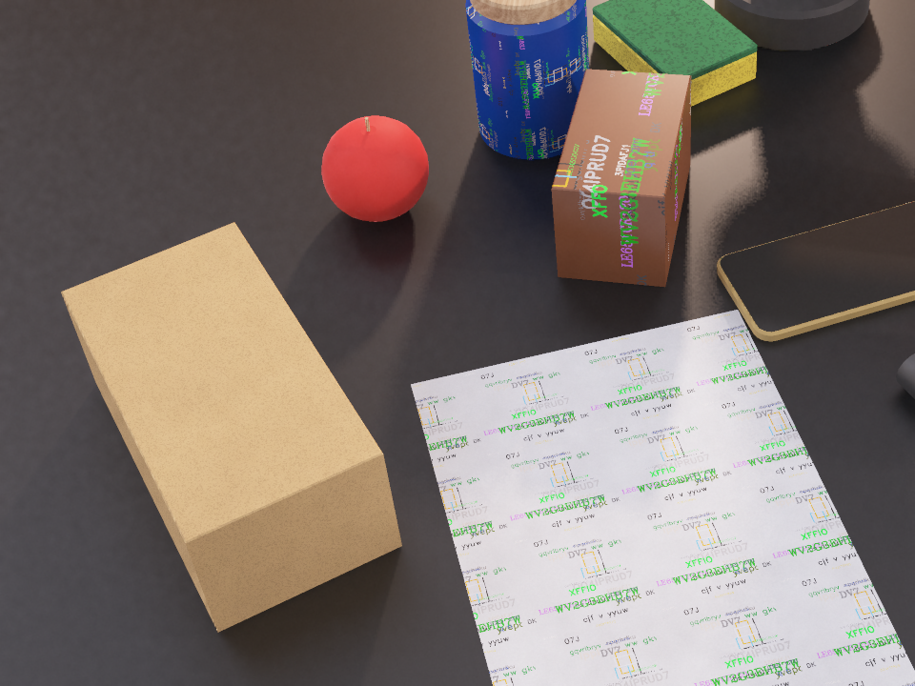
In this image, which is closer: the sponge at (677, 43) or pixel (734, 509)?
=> pixel (734, 509)
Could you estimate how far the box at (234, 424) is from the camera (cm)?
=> 87.8
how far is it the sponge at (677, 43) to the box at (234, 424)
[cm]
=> 47.2
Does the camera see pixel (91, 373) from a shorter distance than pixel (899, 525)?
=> No
